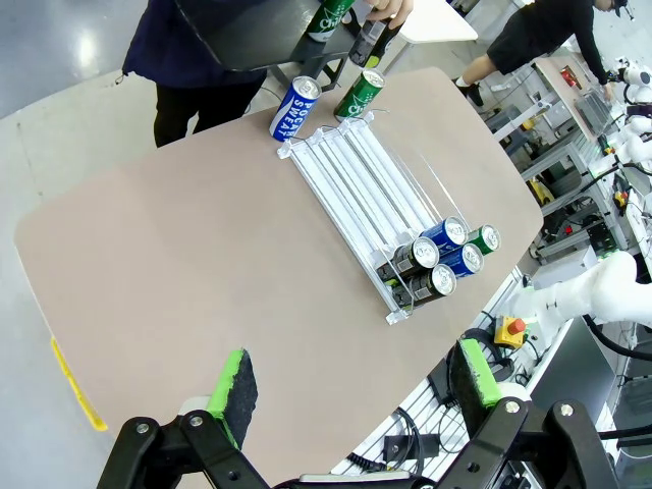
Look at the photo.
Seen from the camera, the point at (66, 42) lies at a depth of 55.9 inches.
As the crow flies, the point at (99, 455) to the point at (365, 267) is 47.5 inches.
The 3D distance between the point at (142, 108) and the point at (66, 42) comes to 28.3 inches.
